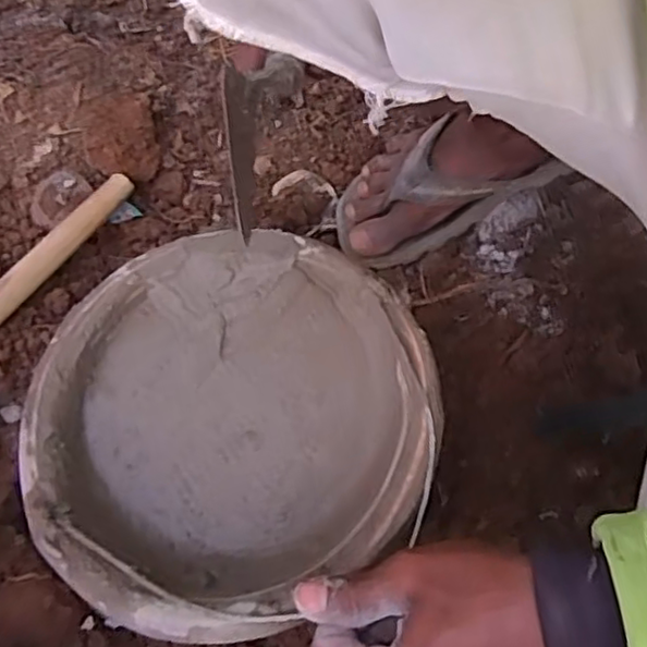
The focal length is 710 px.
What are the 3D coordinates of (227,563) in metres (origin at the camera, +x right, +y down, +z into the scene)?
(-0.059, 0.147, 0.455)

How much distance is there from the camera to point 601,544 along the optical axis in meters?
0.337

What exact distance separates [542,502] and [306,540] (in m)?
0.221

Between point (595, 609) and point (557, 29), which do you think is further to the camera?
point (595, 609)

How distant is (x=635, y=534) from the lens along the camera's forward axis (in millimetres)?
328

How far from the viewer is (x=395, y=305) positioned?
474mm

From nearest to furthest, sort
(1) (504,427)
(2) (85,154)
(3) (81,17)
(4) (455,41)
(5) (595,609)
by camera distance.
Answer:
(4) (455,41) → (5) (595,609) → (1) (504,427) → (2) (85,154) → (3) (81,17)

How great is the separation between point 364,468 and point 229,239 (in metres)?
0.184

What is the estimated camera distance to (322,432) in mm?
477

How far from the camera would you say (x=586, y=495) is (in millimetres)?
596

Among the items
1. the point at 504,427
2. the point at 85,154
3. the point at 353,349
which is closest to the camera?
the point at 353,349

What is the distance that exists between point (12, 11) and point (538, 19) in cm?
82.5

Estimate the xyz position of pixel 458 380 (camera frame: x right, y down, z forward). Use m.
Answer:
(0.118, 0.049, 0.629)

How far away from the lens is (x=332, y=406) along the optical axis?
1.582 ft

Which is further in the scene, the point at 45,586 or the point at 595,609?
the point at 45,586

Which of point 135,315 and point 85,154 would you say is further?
point 85,154

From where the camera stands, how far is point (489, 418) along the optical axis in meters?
0.612

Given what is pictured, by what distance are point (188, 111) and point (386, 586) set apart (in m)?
0.521

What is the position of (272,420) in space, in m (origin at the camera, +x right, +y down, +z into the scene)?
(-0.033, 0.064, 0.482)

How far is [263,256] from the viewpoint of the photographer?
1.646 ft

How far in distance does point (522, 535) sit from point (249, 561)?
22.8 cm

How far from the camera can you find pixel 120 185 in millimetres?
648

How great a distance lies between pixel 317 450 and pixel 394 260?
250mm
